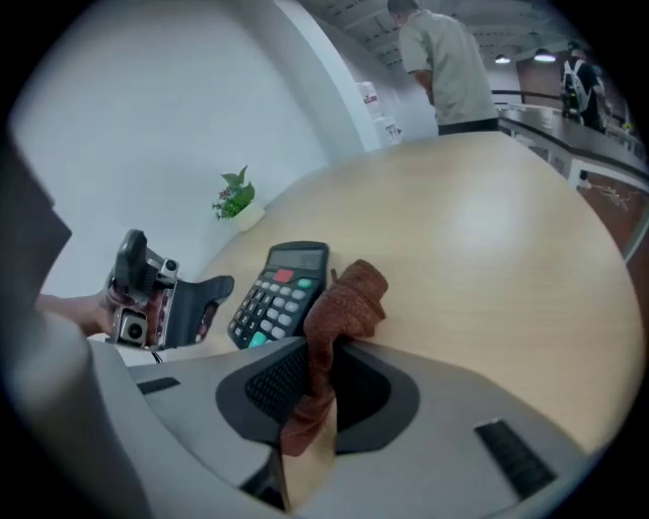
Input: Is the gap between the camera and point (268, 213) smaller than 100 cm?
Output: yes
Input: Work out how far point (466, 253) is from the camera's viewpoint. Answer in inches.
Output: 5.1 in
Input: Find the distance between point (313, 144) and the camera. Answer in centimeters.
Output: 97.1 cm
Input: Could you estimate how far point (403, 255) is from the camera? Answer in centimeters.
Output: 16.9 cm
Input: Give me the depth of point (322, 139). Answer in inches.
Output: 40.8 in
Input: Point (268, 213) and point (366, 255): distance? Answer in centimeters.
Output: 53.1 cm
